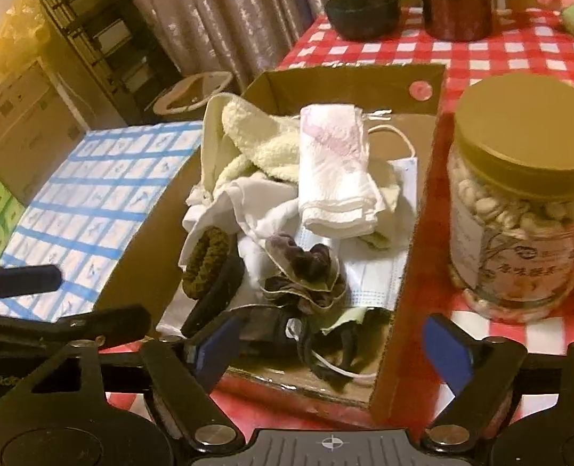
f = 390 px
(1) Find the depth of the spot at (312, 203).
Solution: 25.9 cm.
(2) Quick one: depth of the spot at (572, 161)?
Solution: 14.3 cm.
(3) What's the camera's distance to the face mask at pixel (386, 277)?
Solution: 26.4 cm.
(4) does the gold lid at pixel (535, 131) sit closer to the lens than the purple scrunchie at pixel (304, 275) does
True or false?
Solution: True.
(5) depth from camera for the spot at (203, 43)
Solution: 191.4 cm.
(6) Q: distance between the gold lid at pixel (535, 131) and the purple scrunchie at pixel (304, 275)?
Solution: 15.2 cm.
